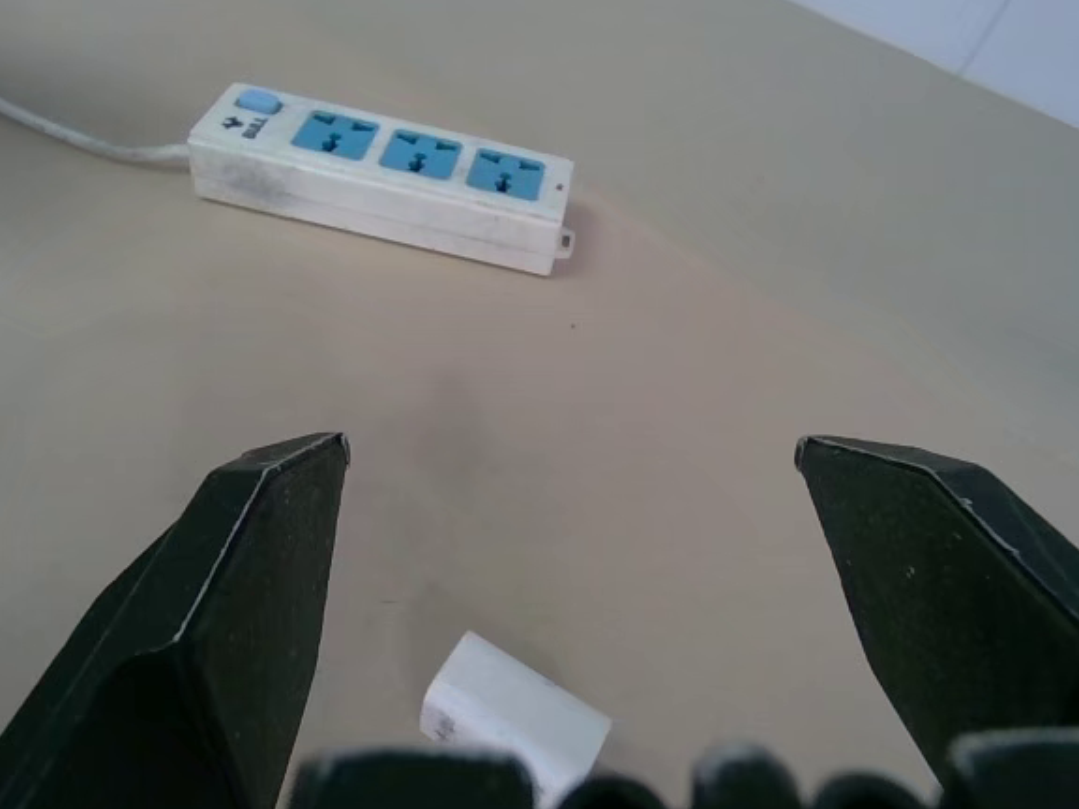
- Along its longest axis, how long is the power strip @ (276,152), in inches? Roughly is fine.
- approx. 6 in
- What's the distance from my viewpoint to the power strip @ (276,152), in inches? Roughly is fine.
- approx. 12 in
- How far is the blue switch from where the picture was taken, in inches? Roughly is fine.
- approx. 13 in
